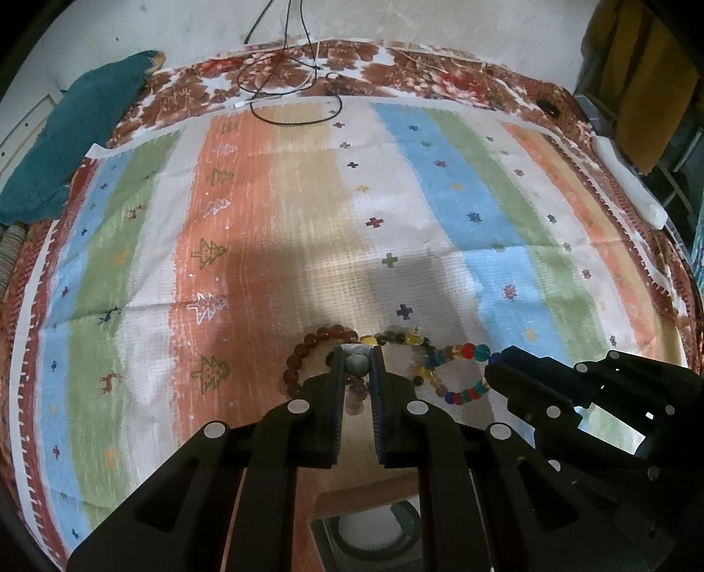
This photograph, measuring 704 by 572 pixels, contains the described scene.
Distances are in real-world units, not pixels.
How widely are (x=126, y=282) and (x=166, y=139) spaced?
13.00 inches

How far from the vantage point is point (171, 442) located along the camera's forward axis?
0.170m

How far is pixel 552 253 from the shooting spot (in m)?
0.329

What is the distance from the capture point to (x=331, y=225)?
301 mm

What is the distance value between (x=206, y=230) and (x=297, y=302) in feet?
0.488

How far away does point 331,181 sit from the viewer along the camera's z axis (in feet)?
1.100

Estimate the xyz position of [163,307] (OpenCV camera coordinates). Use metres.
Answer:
(-0.201, 0.018, 0.230)

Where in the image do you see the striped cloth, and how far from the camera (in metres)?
(308, 219), 0.302 metres

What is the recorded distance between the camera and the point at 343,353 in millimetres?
117

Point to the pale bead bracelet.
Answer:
(356, 392)

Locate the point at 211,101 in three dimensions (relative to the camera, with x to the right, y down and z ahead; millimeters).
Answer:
(-331, -430, 437)

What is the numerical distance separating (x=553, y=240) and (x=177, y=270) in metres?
0.525

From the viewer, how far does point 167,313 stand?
0.747ft

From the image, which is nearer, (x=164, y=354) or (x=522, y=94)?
(x=164, y=354)

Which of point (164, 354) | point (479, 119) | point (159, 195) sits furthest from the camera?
point (479, 119)

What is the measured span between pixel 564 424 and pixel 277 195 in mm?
351

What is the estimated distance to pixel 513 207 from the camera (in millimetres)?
361

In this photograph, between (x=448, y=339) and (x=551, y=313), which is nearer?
(x=448, y=339)

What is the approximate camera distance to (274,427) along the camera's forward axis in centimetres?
6.9
